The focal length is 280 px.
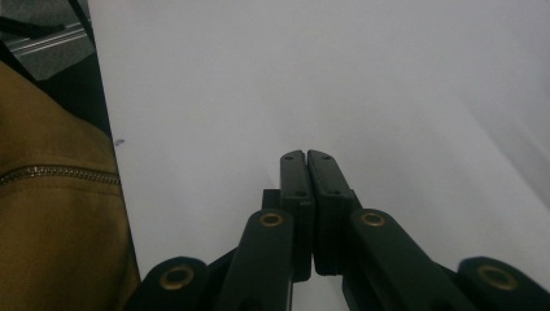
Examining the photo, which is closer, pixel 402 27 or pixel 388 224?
pixel 388 224

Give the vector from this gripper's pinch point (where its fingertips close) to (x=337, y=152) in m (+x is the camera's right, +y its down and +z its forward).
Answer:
(0.024, -0.008, 0.033)

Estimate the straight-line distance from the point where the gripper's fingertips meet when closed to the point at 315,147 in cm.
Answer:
3.9

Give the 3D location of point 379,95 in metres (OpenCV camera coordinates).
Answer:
(0.058, -0.034, 0.157)

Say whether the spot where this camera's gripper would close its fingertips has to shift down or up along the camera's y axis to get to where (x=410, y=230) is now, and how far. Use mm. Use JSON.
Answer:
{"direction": "down", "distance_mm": 28}

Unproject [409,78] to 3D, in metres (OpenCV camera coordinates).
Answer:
(0.077, -0.044, 0.160)

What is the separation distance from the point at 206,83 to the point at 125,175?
0.068 metres

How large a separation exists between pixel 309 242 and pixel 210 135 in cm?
9.6

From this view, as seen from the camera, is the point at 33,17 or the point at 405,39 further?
the point at 33,17

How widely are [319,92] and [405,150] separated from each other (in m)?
0.055

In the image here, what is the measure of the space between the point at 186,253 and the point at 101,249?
67mm

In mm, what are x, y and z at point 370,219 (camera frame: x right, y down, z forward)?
(24, 16, 69)

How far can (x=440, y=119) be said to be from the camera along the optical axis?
14.9cm

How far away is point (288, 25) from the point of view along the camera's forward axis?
18.1cm

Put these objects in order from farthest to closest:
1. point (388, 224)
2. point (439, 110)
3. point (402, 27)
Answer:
point (402, 27) → point (439, 110) → point (388, 224)

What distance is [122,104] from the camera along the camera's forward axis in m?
0.163

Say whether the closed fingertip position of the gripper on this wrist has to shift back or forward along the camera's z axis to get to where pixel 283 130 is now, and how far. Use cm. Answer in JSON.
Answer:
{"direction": "forward", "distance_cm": 4.0}

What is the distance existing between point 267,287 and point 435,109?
0.143 metres

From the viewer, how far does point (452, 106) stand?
151mm

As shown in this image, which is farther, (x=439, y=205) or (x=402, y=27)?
(x=402, y=27)

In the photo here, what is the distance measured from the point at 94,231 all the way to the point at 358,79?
0.176 meters

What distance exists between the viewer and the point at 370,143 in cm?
14.6

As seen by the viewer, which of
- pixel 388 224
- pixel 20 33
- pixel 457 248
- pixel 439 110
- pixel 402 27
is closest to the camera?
pixel 388 224

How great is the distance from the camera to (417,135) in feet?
0.481

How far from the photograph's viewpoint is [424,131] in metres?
0.147

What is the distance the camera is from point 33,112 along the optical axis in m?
0.177

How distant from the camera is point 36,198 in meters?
0.150
